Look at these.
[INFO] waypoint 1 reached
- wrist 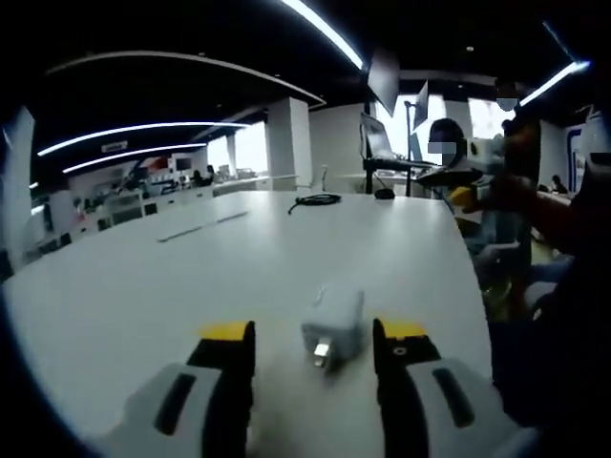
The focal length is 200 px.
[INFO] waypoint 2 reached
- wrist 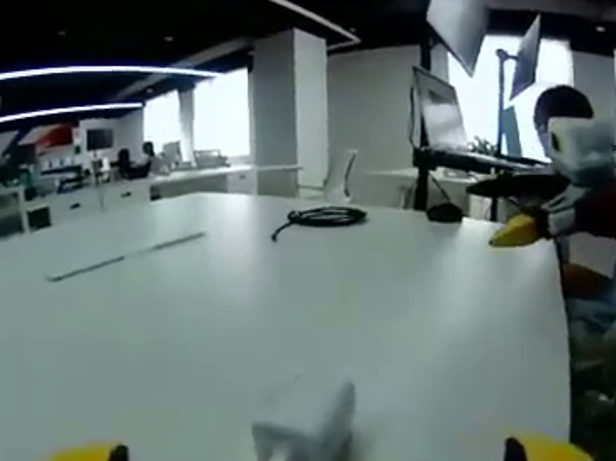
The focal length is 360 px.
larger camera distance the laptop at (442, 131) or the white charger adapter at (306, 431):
The laptop.
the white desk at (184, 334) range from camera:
28 cm.
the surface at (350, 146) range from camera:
565 cm.
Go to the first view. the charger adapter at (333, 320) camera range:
12 cm.
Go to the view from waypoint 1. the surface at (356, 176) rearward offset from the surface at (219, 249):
201 cm.
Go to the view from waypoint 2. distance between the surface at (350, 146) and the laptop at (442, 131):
481 cm.
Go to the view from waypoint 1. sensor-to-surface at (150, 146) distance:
467 cm.
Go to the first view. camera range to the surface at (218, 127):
568 cm.
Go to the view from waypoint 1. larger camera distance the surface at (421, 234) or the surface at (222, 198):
The surface at (222, 198).
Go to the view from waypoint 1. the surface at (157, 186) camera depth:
525 cm.
